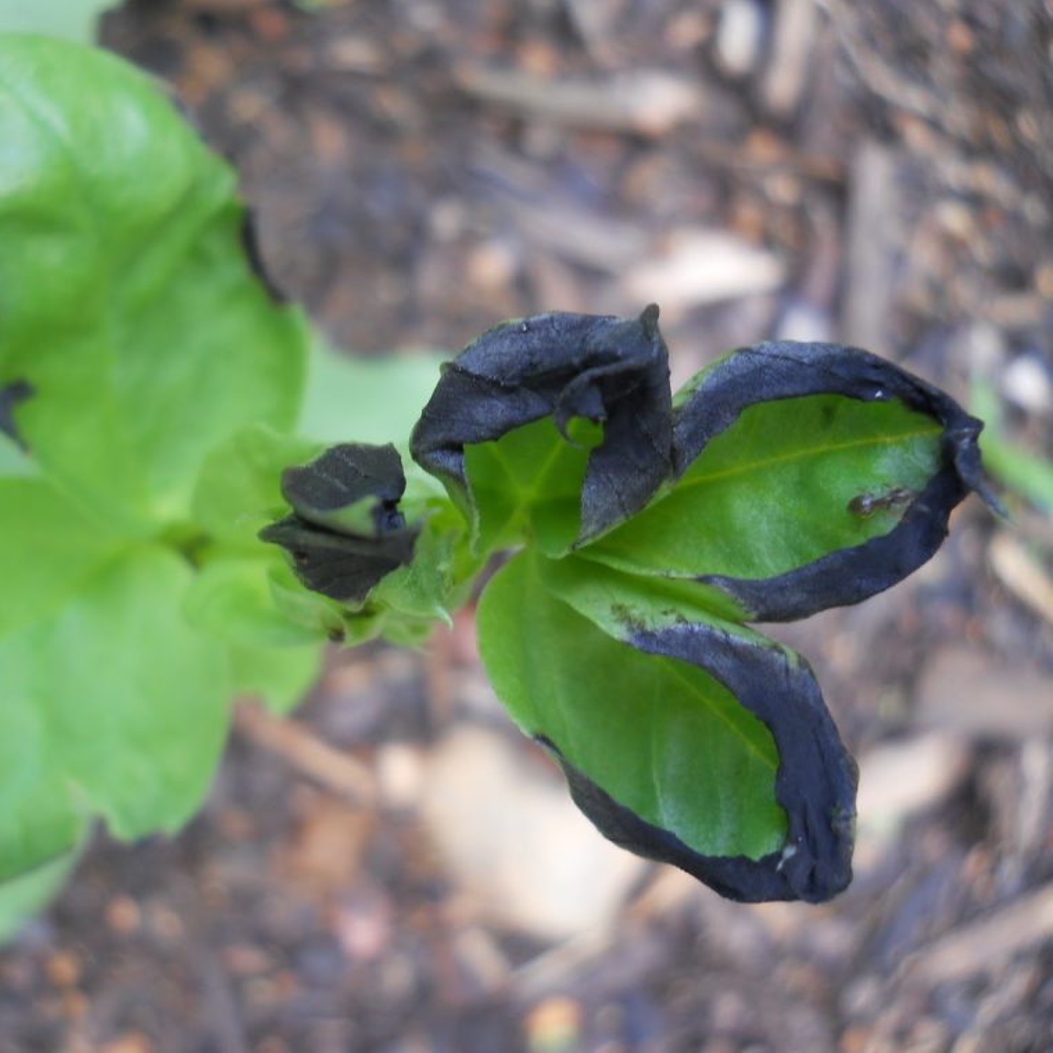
In this image, the depth of the leaf cluster at column 673, row 568 is roughly 6.6 inches.
The leaf cluster at column 673, row 568 is roughly 2.1 inches across.
